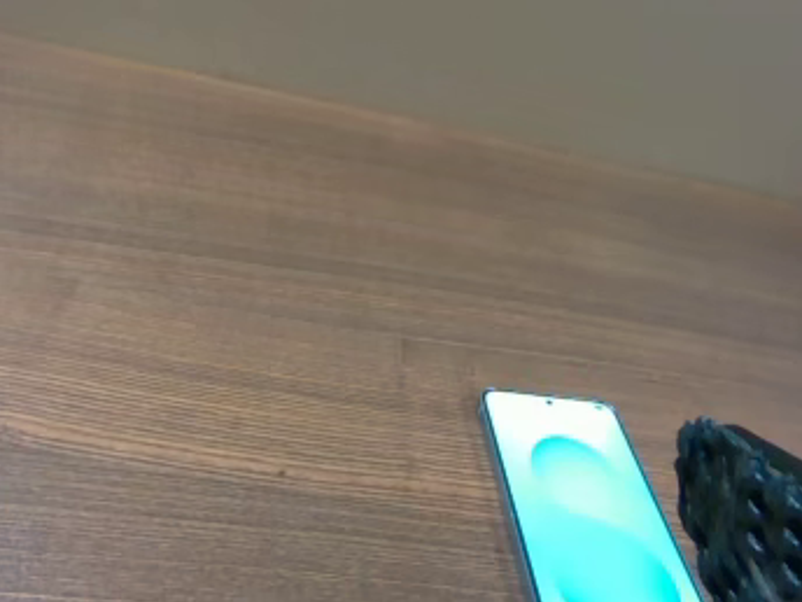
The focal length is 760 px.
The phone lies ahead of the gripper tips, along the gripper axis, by 13 cm.
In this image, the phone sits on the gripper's right.
